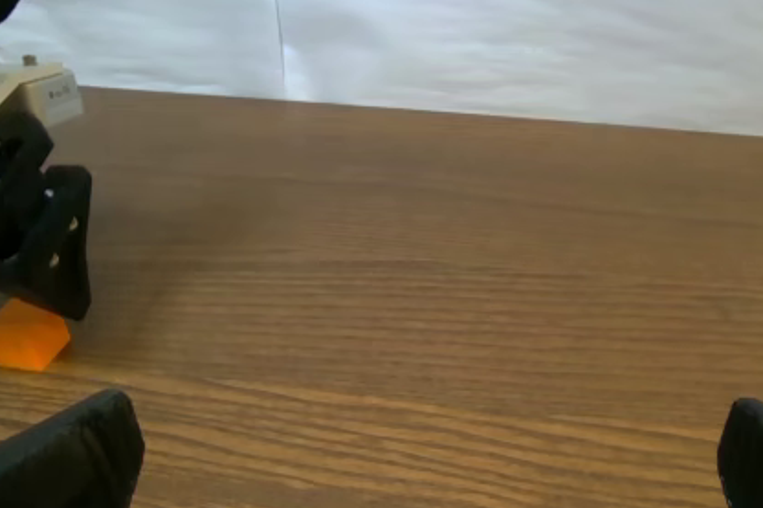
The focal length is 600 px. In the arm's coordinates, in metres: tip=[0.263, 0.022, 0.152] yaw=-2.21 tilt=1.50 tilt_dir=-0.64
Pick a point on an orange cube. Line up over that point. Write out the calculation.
Orange cube: pixel (24, 334)
Where the gripper would land: below the image
Gap right in the image ≈ -0.209 m
Gap up in the image ≈ 0.165 m
Image right, in the arm's axes = (cos(yaw), sin(yaw)) = (cos(-2.21), sin(-2.21)) = (-0.597, -0.803)
Image up, in the arm's axes = (-sin(yaw), cos(yaw)) = (0.803, -0.597)
Move = gap right · image right + gap up · image up = -0.209 · (-0.597, -0.803) + 0.165 · (0.803, -0.597) = (0.257, 0.069) m
Goal = tip + move = (0.263, 0.022) + (0.257, 0.069) = (0.520, 0.091) m
Distance to move = √(0.257² + 0.069²) = 0.266 m
Lined up to begin with (within 0.02 m)? 0.266 ≥ 0.02, so no
